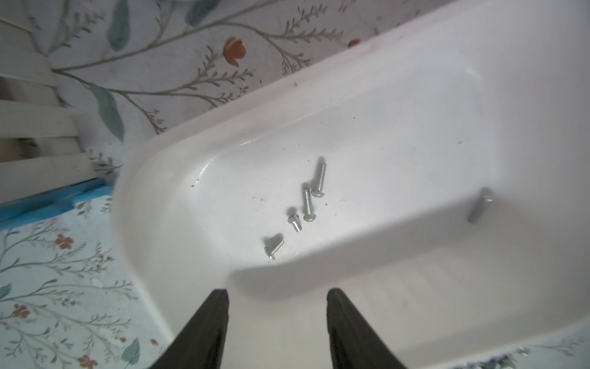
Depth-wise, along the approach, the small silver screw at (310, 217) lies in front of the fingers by 6.6 centimeters.
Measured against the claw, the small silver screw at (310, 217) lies right.
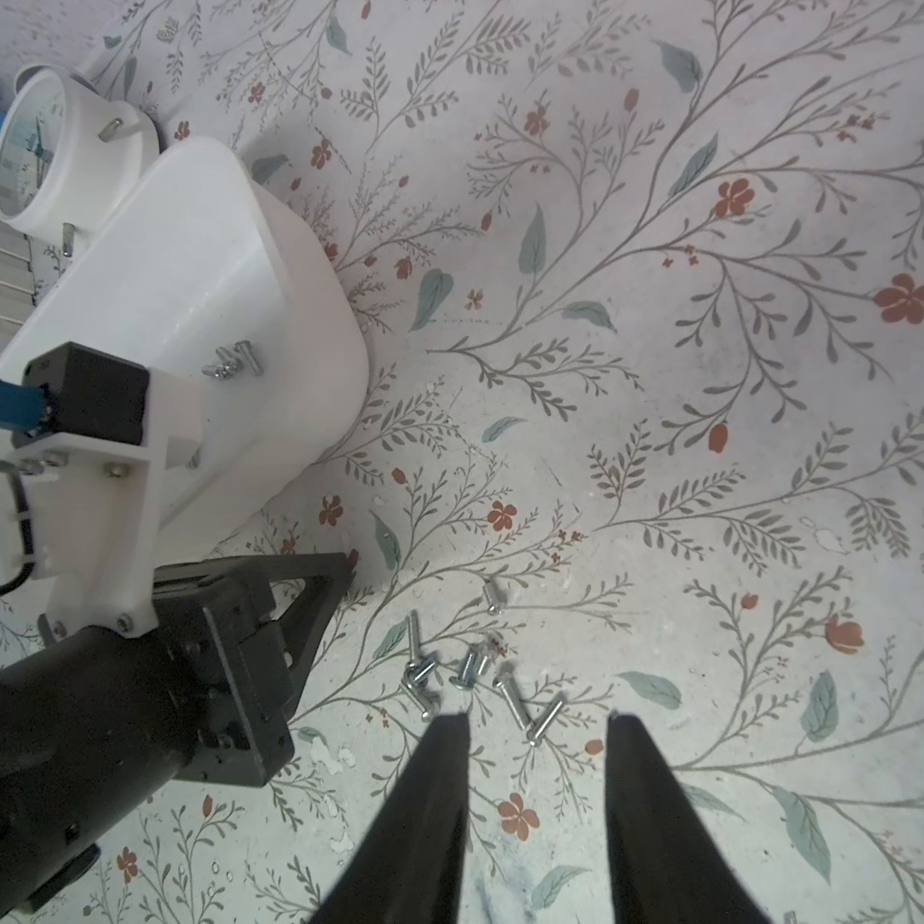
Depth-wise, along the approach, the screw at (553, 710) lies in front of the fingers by 9.1 centimeters.
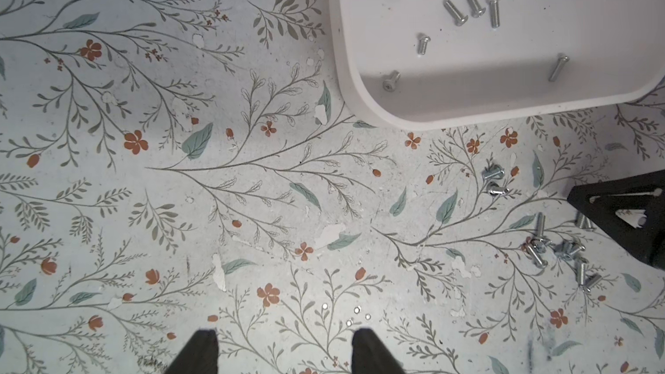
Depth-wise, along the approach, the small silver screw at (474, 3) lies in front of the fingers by 22.8 centimeters.
